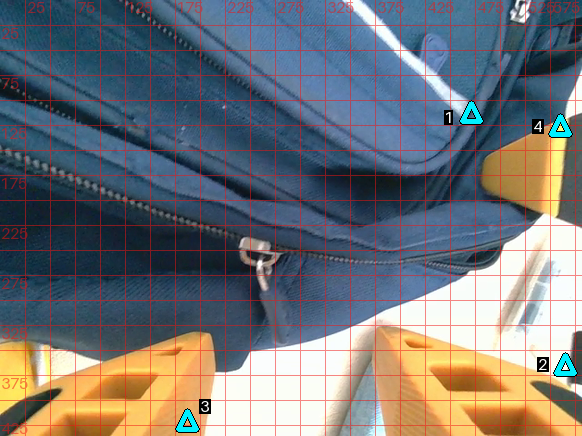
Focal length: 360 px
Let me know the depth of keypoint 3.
Looks like 74 mm.
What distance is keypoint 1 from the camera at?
Estimated at 138 mm.
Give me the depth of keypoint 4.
Around 110 mm.
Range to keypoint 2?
The camera is 276 mm from keypoint 2.
